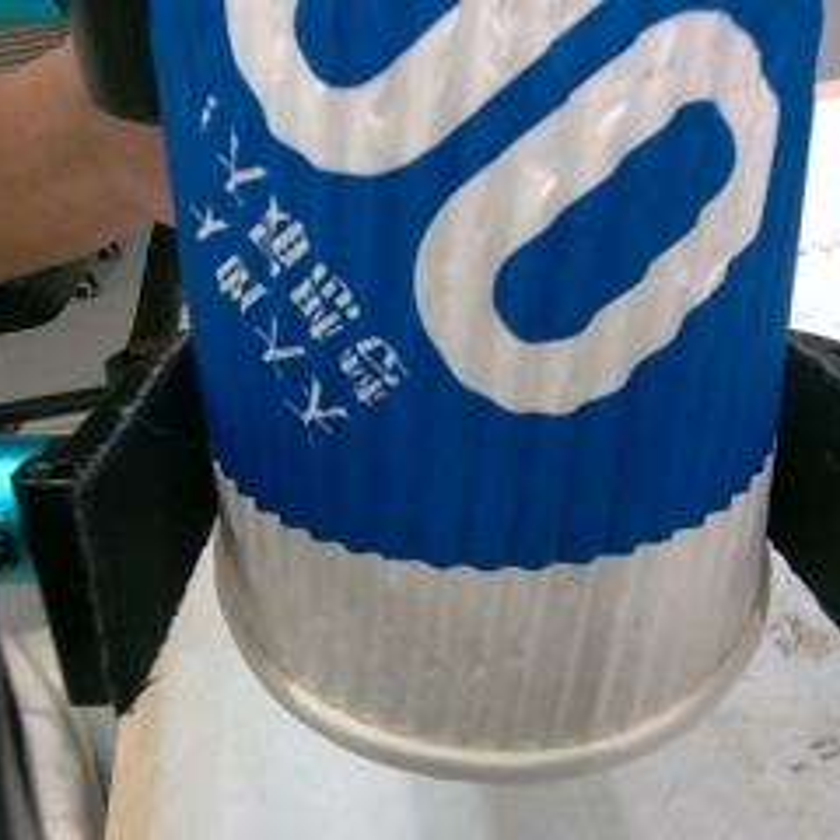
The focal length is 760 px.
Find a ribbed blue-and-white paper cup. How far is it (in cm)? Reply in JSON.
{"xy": [488, 176], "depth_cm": 6.2}
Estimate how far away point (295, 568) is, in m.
0.084
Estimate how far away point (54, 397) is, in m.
1.534
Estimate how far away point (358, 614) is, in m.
0.082
